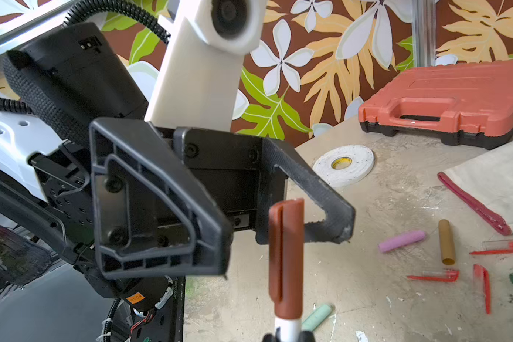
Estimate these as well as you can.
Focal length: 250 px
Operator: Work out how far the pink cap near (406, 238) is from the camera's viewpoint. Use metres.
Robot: Looks like 0.322 metres.
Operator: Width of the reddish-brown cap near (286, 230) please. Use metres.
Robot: The reddish-brown cap near (286, 230): about 0.012 metres.
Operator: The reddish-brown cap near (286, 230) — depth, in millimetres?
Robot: That's 90 millimetres.
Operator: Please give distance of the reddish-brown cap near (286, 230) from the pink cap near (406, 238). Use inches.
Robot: approx 11.2 inches
